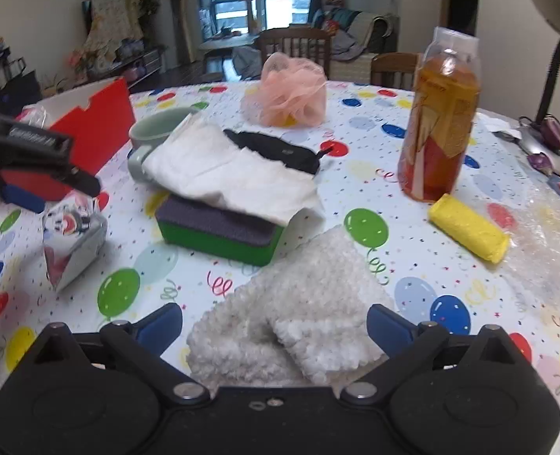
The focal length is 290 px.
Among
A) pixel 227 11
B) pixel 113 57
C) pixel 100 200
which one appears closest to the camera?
pixel 100 200

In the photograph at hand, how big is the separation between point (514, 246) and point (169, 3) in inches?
196.41

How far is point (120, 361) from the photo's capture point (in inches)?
2.66

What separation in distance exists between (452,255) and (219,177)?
0.220 meters

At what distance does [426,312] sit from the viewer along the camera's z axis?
0.634 ft

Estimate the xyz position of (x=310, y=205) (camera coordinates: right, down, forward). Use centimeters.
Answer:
(2.5, -1.8, 23.9)

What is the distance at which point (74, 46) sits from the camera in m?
2.134

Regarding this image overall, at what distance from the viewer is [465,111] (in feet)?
0.692

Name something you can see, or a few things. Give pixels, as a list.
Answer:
- fuzzy cream folded cloth (301, 315)

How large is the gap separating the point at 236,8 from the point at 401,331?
5.257 metres

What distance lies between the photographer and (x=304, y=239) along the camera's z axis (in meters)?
0.252

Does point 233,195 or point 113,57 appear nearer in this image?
point 233,195

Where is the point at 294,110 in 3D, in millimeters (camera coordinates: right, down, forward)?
(20, -166, 394)

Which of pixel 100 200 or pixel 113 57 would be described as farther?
pixel 113 57

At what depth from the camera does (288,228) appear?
263 millimetres

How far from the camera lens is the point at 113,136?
0.391 m

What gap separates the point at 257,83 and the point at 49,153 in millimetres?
533

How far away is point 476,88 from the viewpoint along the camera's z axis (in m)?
0.198
